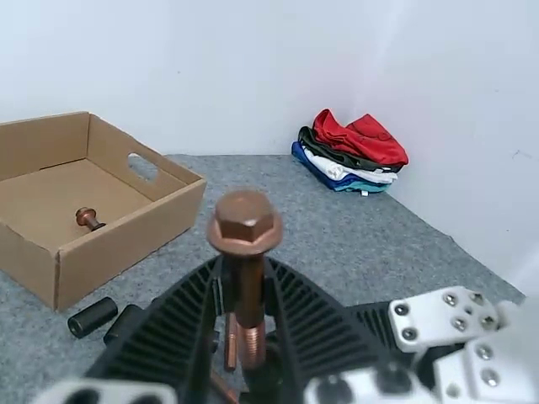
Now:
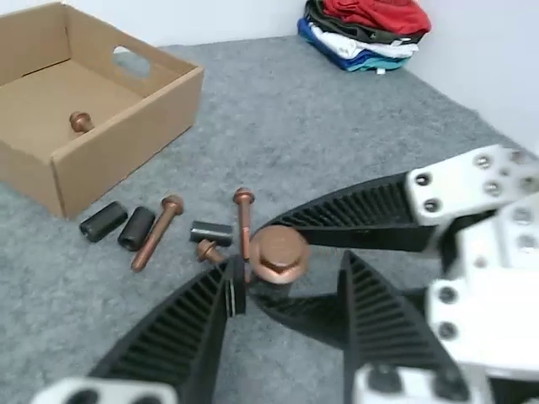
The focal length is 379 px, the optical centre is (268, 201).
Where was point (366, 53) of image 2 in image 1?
[352, 177]
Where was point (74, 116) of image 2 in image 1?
[81, 211]
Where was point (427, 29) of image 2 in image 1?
[405, 162]
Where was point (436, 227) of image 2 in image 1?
[415, 354]
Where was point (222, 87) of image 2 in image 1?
[221, 195]
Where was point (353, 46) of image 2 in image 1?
[340, 170]
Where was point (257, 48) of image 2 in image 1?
[255, 163]
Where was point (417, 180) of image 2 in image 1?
[397, 309]
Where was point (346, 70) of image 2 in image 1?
[333, 189]
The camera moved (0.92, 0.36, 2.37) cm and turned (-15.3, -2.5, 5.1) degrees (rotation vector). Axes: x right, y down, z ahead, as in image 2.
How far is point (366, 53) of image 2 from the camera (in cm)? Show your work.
Match in image 1: (352, 177)
Lens distortion: small
With the camera's turn undone = (352, 177) rotated by (15.3, 2.5, -5.1) degrees = (368, 61)
Parallax in y = 61 - 53 = 8 px, too small to triangulate
Estimated depth ~ 62.7 cm
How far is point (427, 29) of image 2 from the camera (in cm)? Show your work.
Match in image 1: (405, 162)
Lens distortion: small
With the camera's turn undone = (405, 162) rotated by (15.3, 2.5, -5.1) degrees = (426, 38)
Parallax in y = 38 - 29 = 9 px, too small to triangulate
Estimated depth ~ 65.3 cm
